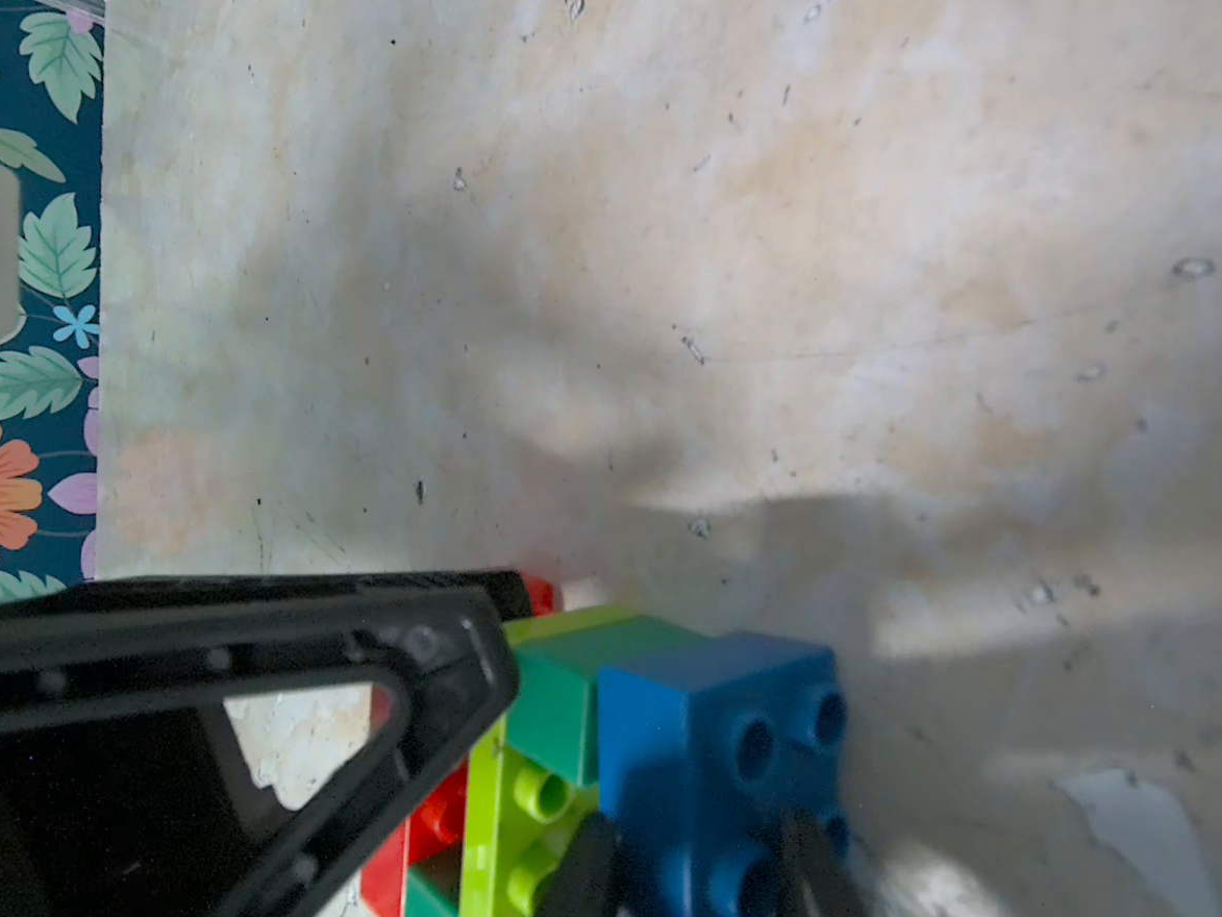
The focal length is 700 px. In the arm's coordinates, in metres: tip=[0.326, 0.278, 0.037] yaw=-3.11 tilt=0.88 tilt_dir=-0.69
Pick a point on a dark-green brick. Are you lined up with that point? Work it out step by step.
Dark-green brick: at (560, 708)
Spot straight below the gripper: (681, 850)
Gap right in the picture ≈ -0.017 m
Gap up in the picture ≈ 0.017 m
Picture right, in the arm's axes = (cos(yaw), sin(yaw)) = (cos(-3.11), sin(-3.11)) = (-1.000, -0.032)
Picture up, in the arm's axes = (-sin(yaw), cos(yaw)) = (0.032, -1.000)
Move = gap right × picture right + gap up × picture up = -0.017 × (-1.000, -0.032) + 0.017 × (0.032, -1.000) = (0.018, -0.016) m
Goal = tip + move = (0.326, 0.278) + (0.018, -0.016) = (0.344, 0.262) m
Length of the move = √(0.018² + (-0.016)²) = 0.024 m
Lined up (within 0.02 m)? 0.024 ≥ 0.02, so no
